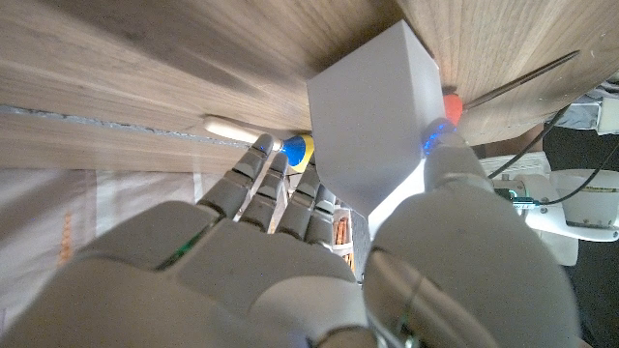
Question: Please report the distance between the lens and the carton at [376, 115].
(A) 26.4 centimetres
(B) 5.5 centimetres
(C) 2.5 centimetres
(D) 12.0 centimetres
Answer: D

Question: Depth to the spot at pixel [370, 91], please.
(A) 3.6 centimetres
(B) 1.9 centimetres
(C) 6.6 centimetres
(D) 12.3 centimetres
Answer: D

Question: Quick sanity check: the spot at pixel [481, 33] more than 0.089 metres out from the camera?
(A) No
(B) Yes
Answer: B

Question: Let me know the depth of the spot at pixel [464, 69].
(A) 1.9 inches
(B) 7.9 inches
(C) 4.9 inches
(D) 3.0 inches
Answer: B

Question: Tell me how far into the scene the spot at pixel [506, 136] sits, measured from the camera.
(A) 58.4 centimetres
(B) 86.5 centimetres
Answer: A

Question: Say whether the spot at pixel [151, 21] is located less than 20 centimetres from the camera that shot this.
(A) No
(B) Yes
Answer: B

